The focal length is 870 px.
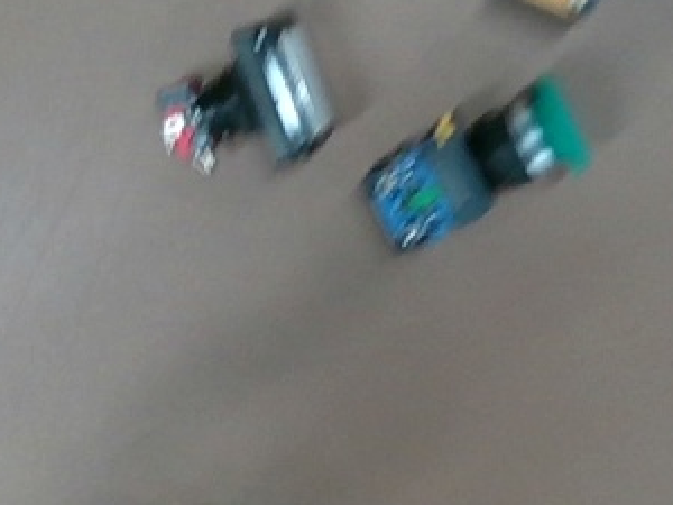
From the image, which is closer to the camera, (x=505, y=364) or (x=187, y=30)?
(x=187, y=30)

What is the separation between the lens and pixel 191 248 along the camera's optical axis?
0.370m

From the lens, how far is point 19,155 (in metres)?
0.365

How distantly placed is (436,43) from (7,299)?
0.219 metres

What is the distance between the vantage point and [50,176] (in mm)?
367

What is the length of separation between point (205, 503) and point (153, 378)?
6.8cm

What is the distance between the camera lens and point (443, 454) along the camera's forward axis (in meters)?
0.389

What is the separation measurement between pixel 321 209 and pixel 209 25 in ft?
0.281

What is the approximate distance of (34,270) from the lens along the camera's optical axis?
1.252ft

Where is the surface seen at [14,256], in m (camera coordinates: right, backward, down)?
(-0.143, -0.381, 0.002)

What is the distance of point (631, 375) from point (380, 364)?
10.6 centimetres

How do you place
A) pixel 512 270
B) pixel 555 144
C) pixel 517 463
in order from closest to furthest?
1. pixel 555 144
2. pixel 512 270
3. pixel 517 463

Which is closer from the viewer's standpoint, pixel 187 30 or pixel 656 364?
pixel 187 30

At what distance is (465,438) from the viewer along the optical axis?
1.264 ft

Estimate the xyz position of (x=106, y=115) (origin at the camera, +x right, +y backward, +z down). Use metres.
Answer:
(-0.095, -0.356, -0.056)

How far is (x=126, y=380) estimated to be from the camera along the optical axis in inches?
15.52

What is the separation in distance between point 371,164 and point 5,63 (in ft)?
0.511

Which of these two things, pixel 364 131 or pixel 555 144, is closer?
pixel 555 144

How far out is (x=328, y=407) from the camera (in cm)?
38.8

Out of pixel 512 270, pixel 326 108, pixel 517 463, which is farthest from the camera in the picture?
pixel 517 463

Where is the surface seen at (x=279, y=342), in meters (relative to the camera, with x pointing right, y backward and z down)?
(-0.025, -0.380, 0.039)

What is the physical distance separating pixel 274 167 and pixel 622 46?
0.464ft

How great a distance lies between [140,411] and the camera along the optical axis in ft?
1.308
